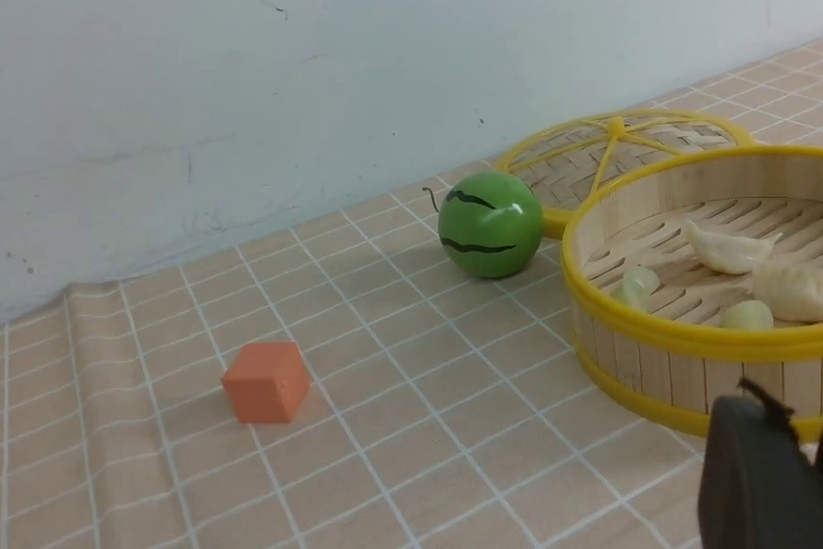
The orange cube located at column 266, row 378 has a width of 5.4 centimeters.
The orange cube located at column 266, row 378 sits 48.7 centimeters from the camera.
